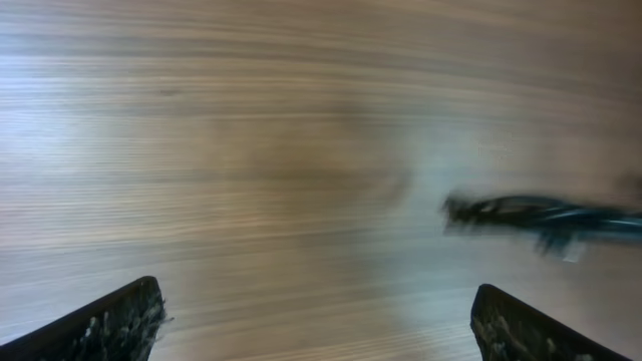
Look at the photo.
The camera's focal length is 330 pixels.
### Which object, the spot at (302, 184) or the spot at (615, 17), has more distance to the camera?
spot at (615, 17)

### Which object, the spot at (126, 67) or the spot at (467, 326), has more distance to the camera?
spot at (467, 326)

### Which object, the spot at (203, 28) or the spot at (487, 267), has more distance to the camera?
spot at (487, 267)

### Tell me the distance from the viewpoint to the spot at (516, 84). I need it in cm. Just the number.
36.7

